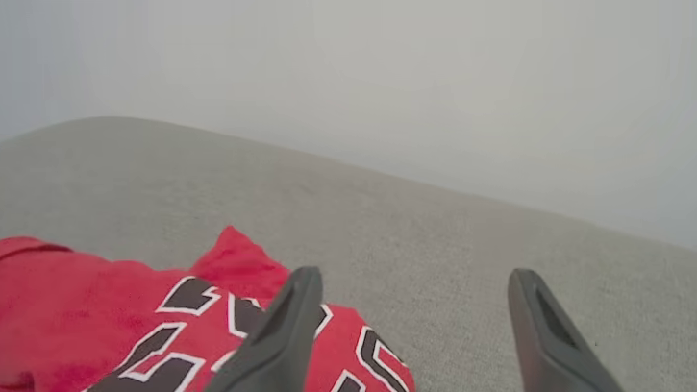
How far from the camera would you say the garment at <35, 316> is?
23.6 cm.
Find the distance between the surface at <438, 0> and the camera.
54.5 cm.
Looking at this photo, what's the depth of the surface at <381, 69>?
61.7 cm.
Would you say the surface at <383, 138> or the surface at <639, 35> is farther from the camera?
The surface at <383, 138>.
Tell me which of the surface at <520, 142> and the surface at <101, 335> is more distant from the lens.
The surface at <520, 142>.
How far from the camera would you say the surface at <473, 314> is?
28.2 cm.
